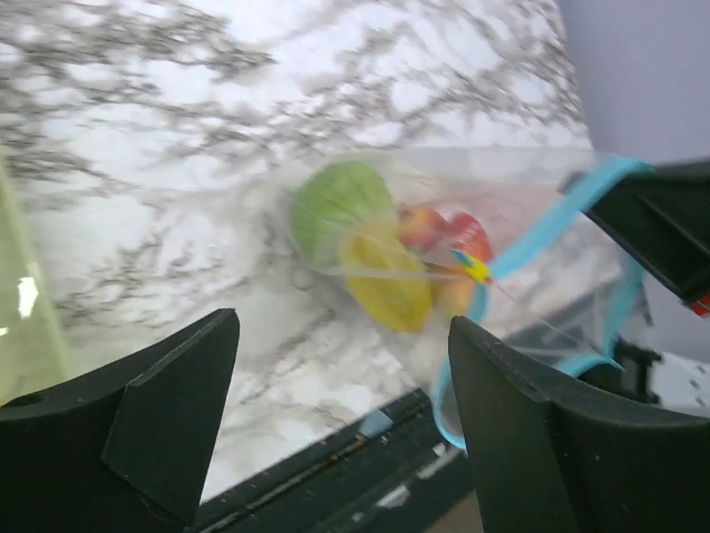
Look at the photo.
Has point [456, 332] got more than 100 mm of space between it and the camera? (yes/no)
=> yes
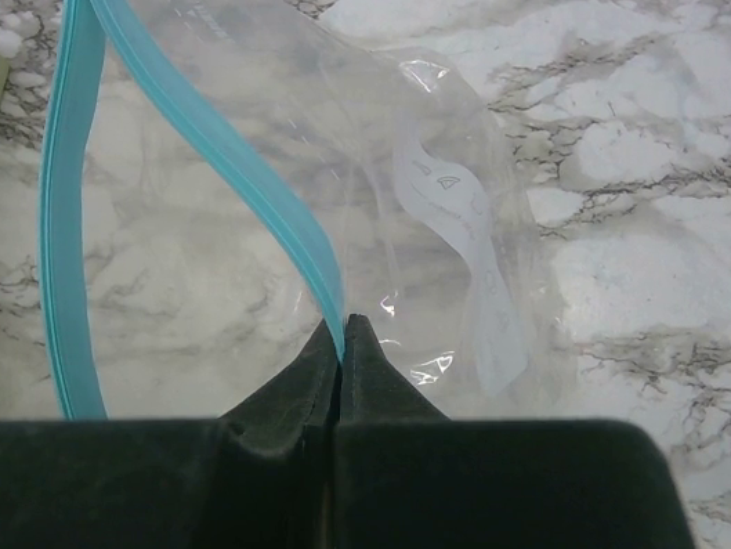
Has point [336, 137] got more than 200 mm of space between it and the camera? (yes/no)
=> yes
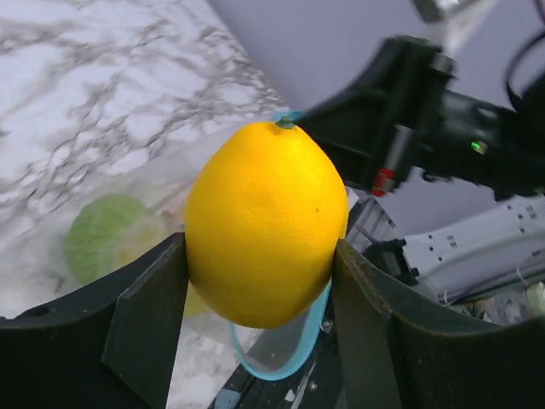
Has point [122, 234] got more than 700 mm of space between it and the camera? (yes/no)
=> no
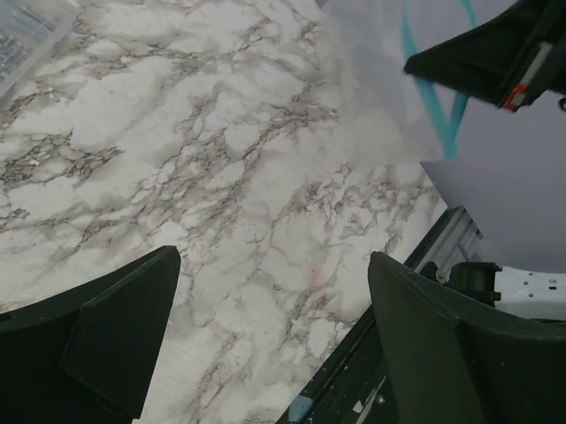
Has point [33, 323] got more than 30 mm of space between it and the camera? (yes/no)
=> yes
